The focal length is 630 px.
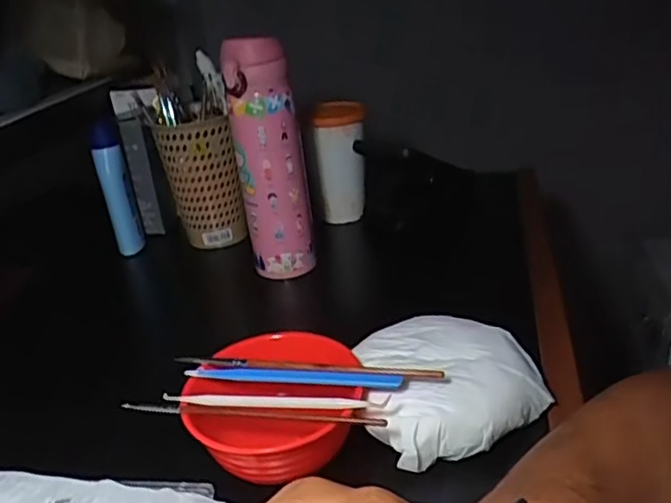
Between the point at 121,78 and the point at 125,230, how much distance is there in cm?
20.0

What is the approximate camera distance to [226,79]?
534 millimetres

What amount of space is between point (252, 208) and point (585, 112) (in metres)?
0.397

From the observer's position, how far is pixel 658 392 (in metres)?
0.324

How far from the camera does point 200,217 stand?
67.8 cm

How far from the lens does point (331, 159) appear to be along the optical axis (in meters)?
0.677

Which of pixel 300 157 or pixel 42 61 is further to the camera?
pixel 42 61

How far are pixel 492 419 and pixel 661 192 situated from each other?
736mm

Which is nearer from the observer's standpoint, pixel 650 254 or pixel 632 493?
pixel 632 493

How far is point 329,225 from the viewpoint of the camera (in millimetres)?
724

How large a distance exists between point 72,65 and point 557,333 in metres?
0.882

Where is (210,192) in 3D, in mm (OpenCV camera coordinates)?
(-132, -62, 663)

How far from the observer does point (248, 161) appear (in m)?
0.563

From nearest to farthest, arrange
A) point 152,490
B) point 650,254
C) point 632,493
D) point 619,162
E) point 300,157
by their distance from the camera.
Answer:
point 632,493, point 152,490, point 300,157, point 619,162, point 650,254

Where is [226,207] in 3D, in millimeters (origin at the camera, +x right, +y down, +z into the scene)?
(-118, -48, 676)

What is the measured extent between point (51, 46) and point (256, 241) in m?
0.322

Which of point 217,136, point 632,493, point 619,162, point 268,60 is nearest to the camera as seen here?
point 632,493

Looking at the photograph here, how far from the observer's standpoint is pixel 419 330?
1.422ft

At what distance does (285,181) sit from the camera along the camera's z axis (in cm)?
57.0

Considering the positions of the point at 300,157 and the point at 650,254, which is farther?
the point at 650,254

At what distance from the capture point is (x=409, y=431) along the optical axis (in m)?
0.363

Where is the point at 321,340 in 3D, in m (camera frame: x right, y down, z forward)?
(-0.009, 0.060, 0.419)

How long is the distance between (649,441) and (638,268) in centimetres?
86.5
